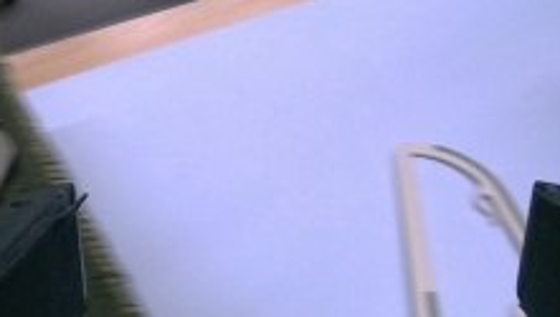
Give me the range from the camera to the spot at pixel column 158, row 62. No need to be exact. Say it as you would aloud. Forty-eight centimetres
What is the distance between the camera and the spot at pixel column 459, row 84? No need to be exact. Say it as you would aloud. Forty-eight centimetres
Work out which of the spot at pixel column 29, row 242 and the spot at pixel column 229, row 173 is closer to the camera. The spot at pixel column 29, row 242
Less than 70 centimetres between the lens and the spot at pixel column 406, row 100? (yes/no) Yes
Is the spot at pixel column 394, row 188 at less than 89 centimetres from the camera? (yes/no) Yes
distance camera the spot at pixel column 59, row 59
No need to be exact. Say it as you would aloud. Fifty-one centimetres
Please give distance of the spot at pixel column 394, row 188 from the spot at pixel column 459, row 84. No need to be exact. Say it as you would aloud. Fifteen centimetres
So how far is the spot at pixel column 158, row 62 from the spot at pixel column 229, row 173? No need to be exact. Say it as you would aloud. Fifteen centimetres
